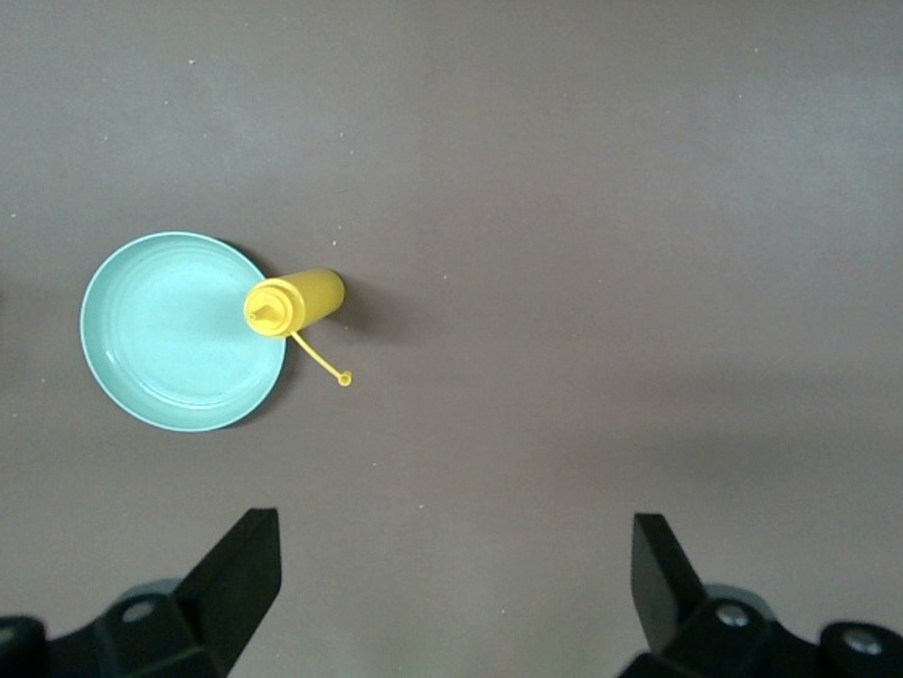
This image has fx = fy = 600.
how far forward along the tool axis is the yellow squeeze bottle at (288, 304) relative to the finger tips
I need it in cm. Number only. -> 29.5
Which horizontal and vertical shift centers the end effector on the yellow squeeze bottle at (288, 304) (cm)? -> left by 14.7, up by 2.9
